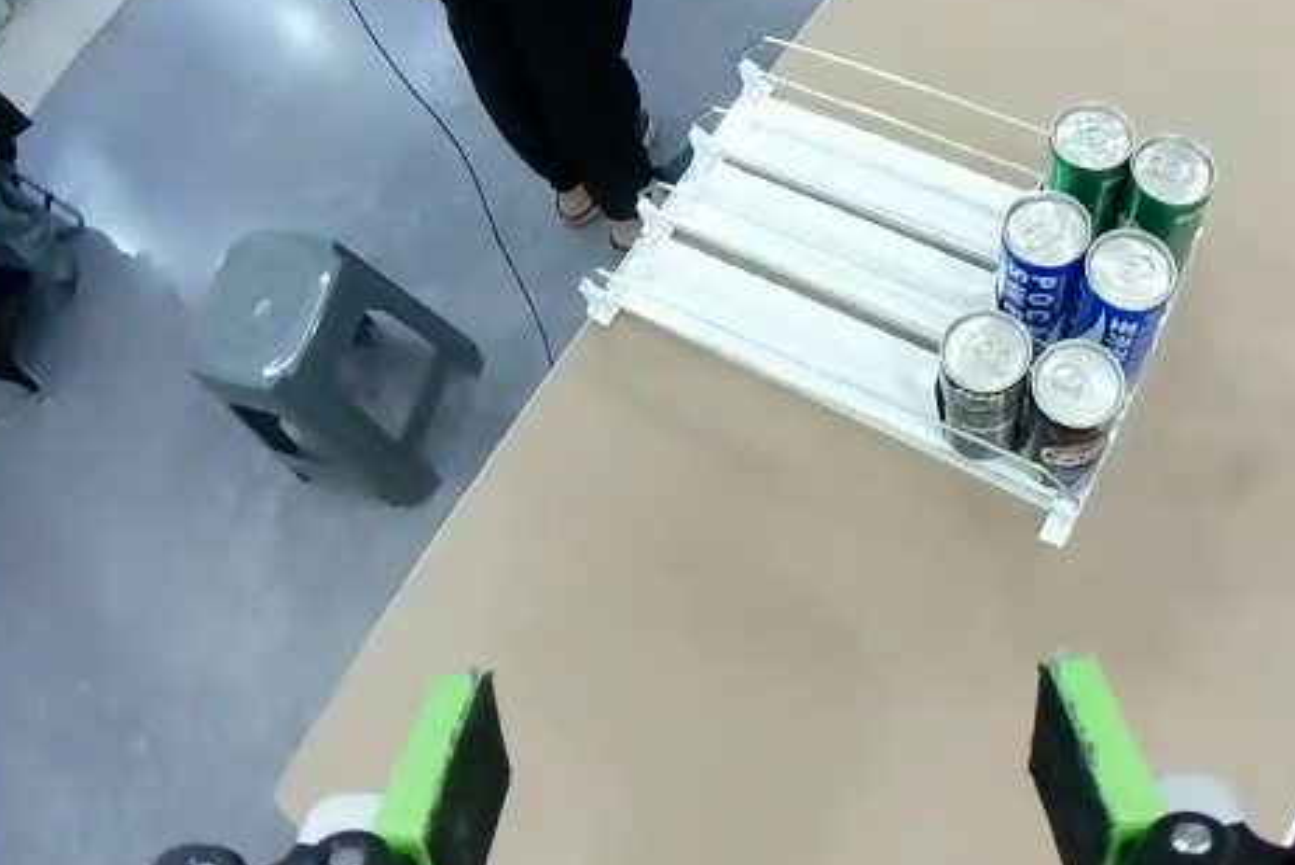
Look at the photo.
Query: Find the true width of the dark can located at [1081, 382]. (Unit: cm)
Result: 4.8
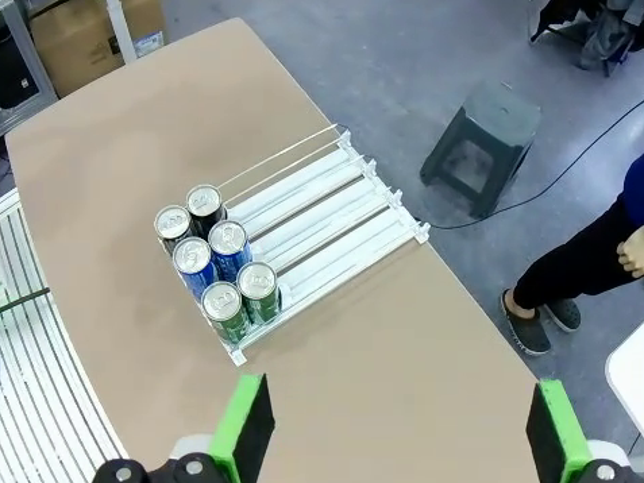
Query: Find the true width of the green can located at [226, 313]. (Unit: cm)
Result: 4.7
